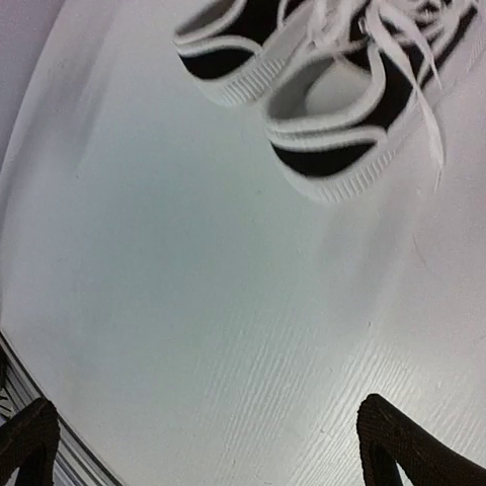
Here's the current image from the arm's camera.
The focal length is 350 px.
In the photo, the shoe at <237, 46> is found to the right of the gripper.
The up/down move of the end effector in its own frame that lines it up with the shoe at <237, 46> is 4.6 in up.
The axial distance from the jaws to the shoe at <237, 46> is 8.6 in.
